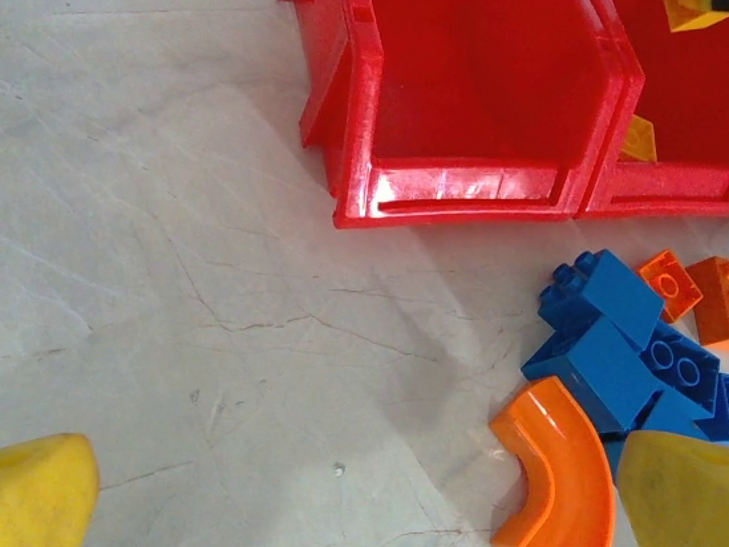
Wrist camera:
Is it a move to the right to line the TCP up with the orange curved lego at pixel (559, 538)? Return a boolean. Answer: true
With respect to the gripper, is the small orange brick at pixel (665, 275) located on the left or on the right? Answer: right
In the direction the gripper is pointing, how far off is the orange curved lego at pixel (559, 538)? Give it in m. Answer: 0.066 meters
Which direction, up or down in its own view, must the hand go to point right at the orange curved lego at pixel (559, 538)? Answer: down
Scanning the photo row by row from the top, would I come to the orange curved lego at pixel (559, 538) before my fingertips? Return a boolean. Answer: false
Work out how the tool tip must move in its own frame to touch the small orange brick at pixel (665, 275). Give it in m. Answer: 0.168 meters right, 0.054 meters down and 0.178 meters forward
